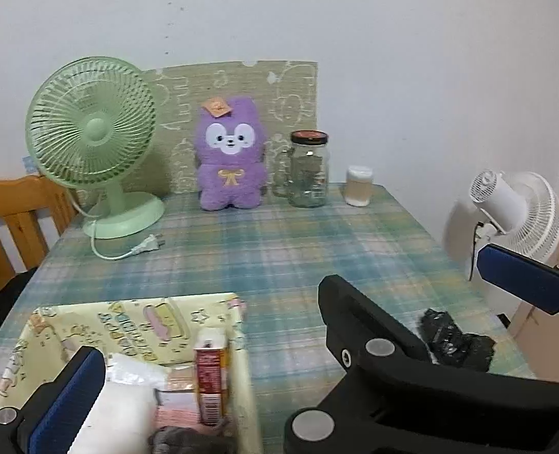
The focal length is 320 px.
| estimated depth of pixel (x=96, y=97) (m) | 0.385 |
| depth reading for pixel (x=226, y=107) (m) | 0.588 |
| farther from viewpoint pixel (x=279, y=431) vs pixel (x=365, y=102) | pixel (x=365, y=102) |
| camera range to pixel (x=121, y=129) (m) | 0.424 |
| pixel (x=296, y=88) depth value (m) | 0.627 |
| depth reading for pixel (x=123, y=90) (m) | 0.408 |
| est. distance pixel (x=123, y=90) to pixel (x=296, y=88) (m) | 0.357 |
